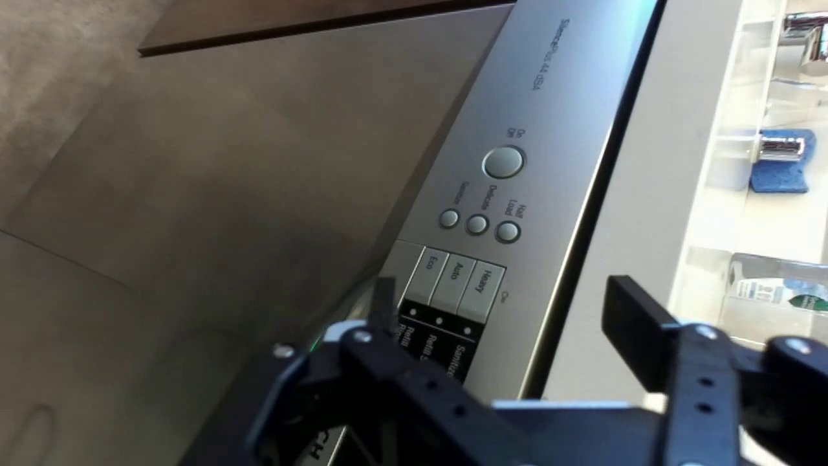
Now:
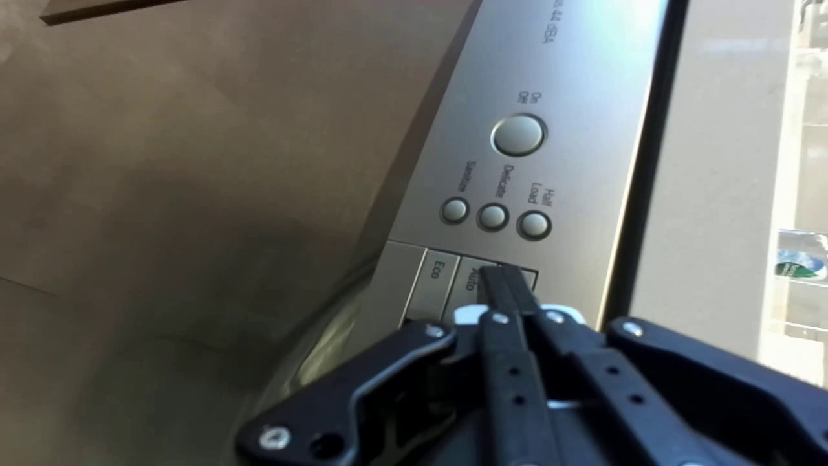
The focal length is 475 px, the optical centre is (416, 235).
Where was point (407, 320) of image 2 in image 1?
[405, 300]
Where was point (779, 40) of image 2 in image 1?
[710, 95]
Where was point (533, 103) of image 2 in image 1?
[518, 137]
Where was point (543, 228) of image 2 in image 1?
[514, 234]
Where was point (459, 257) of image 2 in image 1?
[448, 254]
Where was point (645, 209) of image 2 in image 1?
[594, 223]
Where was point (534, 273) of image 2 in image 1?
[504, 268]
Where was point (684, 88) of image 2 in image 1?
[634, 130]
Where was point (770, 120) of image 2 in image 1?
[694, 157]
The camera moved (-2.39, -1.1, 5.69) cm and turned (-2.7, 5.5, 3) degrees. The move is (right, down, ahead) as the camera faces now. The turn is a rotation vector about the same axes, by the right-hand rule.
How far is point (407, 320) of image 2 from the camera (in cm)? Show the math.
In image 1: (405, 300)
Lens distortion: small
With the camera's turn undone = (405, 300) rotated by (2.7, -5.5, -3) degrees = (362, 279)
Shift in x = 362 - 407 = -45 px
Pixels from centre = 362 - 416 = -54 px
Depth = (focal length * move right - pixels from centre * move ahead) / shift = (475 * (-2.39) - (-54) * 5.69) / (-45) = (-1135.25 - (-307.26)) / (-45) = -827.99 / (-45) = 18.4 cm
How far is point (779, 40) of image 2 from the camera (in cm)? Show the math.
In image 1: (710, 95)
Lens distortion: small
With the camera's turn undone = (710, 95) rotated by (2.7, -5.5, -3) degrees = (646, 65)
Shift in x = 646 - 779 = -133 px
Pixels from centre = 646 - 416 = 230 px
Depth = (focal length * move right - pixels from centre * move ahead) / shift = (475 * (-2.39) - 230 * 5.69) / (-133) = (-1135.25 - 1308.7) / (-133) = -2443.95 / (-133) = 18.4 cm
